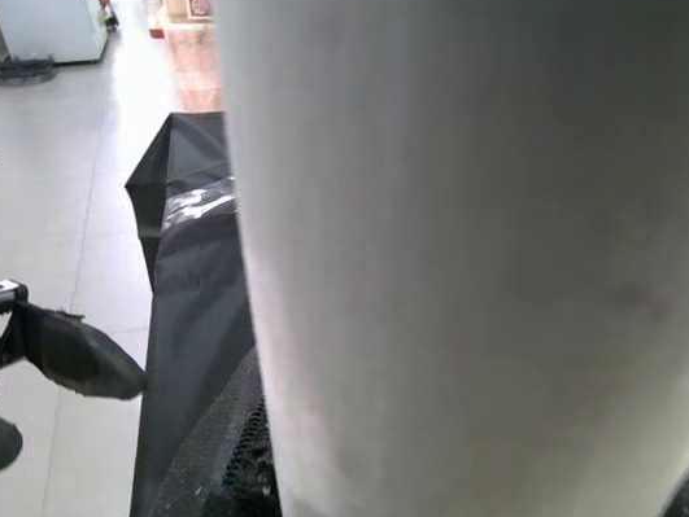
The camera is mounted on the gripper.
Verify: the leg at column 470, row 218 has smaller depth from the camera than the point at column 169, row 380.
yes
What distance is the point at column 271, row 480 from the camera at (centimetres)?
6.7 centimetres
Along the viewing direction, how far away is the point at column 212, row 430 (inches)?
2.8 inches
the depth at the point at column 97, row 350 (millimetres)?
252 millimetres
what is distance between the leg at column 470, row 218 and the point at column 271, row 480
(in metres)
0.044 metres
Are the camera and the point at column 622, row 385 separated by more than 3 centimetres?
yes
